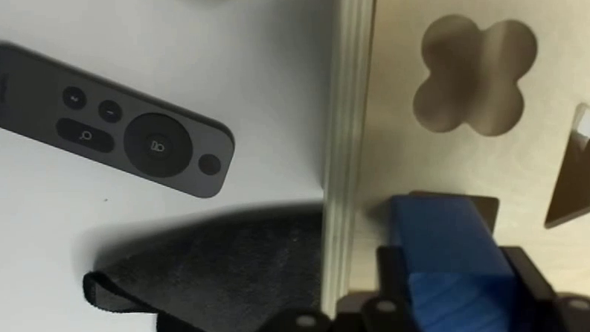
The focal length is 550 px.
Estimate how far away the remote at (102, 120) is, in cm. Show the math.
True span ≈ 4.8 cm
Endpoints: (88, 158), (116, 83)
Span in pixels = √((116 − 88)² + (158 − 83)²) = 80 px
Distance from the camera = focal length × true span / span in pixels = 550 × 4.8 / 80 = 33.0 cm
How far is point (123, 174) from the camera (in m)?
0.330
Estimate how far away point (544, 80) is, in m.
0.185
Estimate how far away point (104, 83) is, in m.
0.304
